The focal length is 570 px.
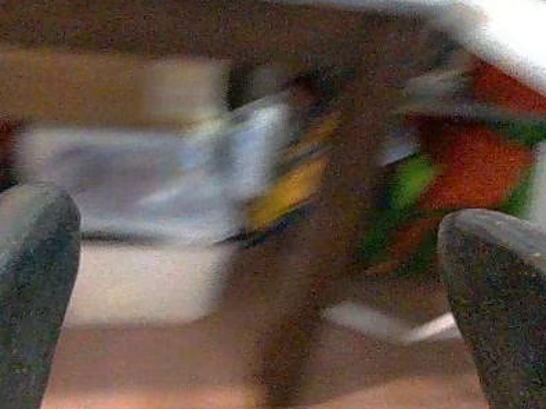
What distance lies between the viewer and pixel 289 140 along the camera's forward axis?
3.279 feet

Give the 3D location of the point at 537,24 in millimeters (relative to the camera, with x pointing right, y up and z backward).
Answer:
(232, 160, -509)

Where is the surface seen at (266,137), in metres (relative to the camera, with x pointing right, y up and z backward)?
(-0.014, 0.121, -1.009)

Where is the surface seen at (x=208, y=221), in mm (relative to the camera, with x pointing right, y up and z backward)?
(-103, -27, -878)

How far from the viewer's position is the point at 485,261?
0.092 meters

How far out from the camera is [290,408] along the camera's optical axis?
0.938m

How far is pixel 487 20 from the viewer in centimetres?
55.0

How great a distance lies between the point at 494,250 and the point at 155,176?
88.4 centimetres

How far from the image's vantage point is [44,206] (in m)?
0.085

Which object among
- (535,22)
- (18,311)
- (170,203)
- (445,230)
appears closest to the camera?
(18,311)

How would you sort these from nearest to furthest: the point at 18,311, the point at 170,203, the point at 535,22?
1. the point at 18,311
2. the point at 535,22
3. the point at 170,203

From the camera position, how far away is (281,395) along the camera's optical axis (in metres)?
0.903

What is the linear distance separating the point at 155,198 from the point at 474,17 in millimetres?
539

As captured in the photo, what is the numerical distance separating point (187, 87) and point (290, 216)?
0.301 m

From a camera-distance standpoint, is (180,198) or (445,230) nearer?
(445,230)

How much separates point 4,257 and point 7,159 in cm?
102.6

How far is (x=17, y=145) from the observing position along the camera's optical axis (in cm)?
95.1

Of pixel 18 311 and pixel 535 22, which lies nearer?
pixel 18 311

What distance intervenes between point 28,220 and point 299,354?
0.803 metres

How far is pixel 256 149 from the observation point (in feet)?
3.266

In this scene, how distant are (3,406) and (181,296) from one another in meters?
0.922

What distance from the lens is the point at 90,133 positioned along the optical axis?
3.155 feet
